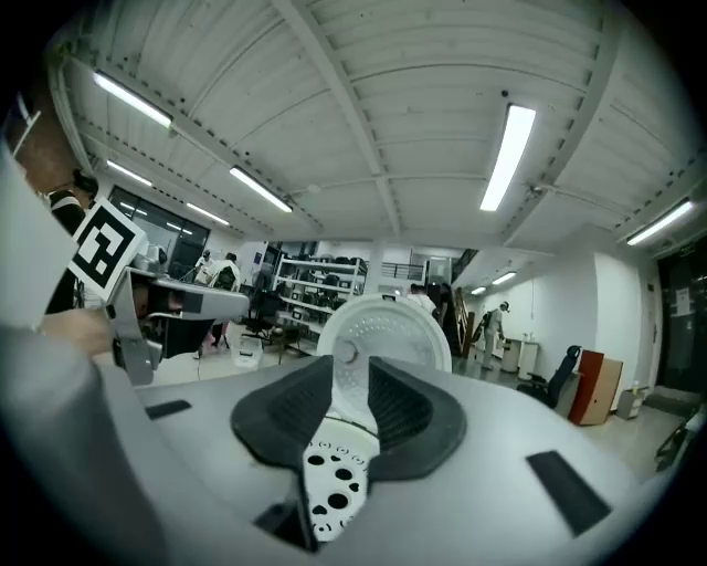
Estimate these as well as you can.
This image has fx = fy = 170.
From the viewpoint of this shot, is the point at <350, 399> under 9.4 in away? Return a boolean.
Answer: False
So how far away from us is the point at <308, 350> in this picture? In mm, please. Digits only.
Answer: 2823
